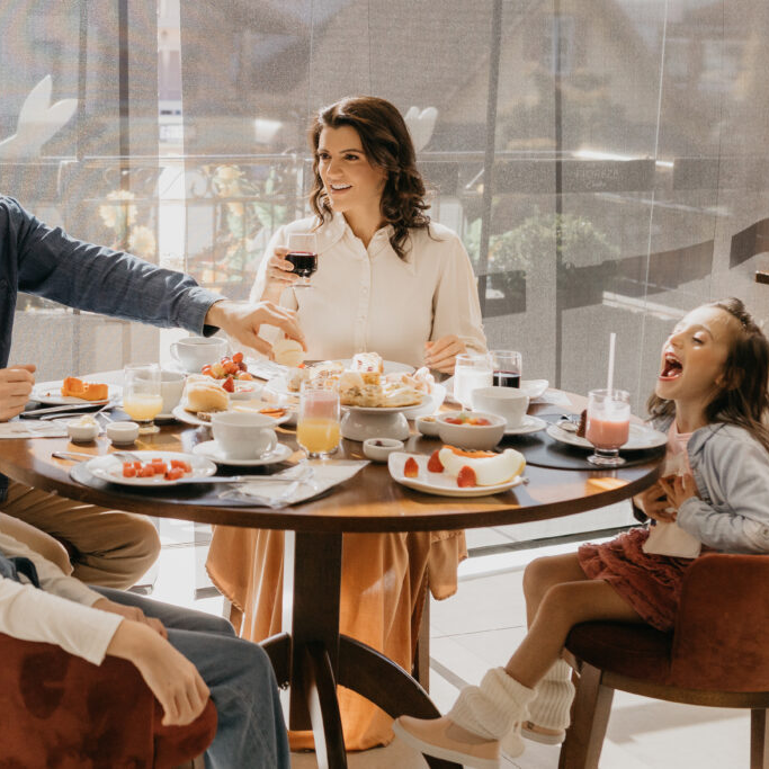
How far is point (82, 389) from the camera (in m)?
2.18
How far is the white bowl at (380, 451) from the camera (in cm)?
186.4
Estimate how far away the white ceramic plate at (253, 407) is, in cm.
205.1
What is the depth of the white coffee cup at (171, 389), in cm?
207.4
